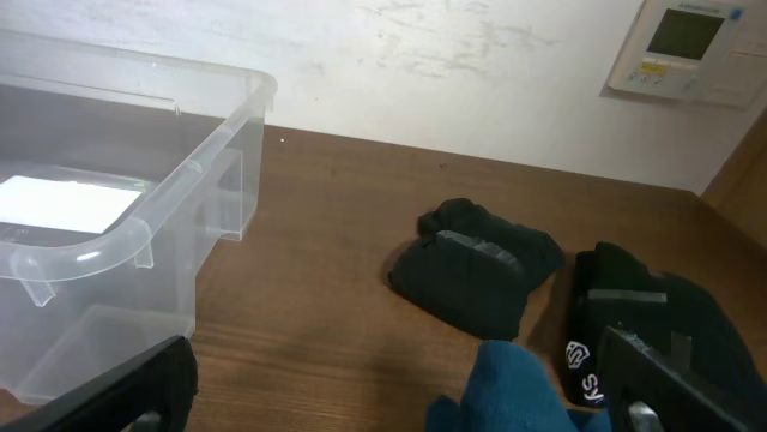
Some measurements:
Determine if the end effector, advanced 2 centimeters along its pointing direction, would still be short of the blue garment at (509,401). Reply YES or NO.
YES
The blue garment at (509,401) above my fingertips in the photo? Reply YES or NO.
NO.
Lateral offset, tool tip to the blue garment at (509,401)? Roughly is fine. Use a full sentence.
The lateral move that lines the hand up with the blue garment at (509,401) is 0.05 meters right.
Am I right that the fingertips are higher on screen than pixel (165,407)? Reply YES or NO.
YES.
